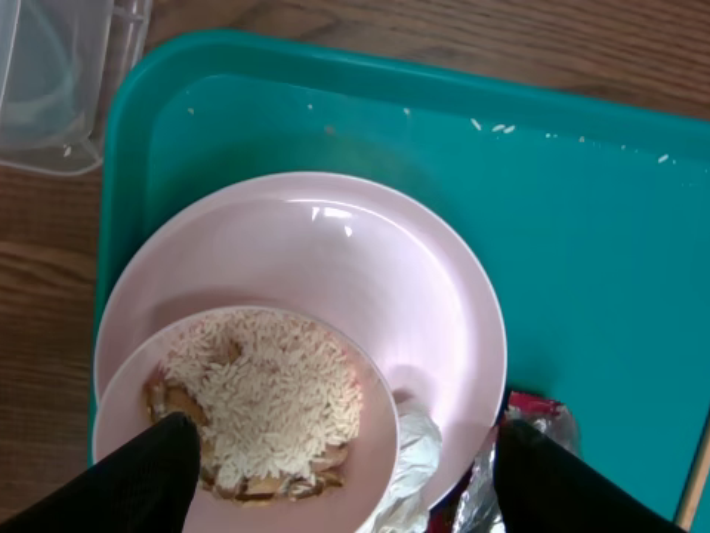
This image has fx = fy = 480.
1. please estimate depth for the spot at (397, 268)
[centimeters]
23 centimeters
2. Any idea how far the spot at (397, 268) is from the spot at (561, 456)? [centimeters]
16 centimeters
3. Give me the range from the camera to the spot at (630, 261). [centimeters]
25 centimeters
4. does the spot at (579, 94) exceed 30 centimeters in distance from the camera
No
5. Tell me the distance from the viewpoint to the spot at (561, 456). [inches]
3 inches
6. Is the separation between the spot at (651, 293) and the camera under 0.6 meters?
Yes
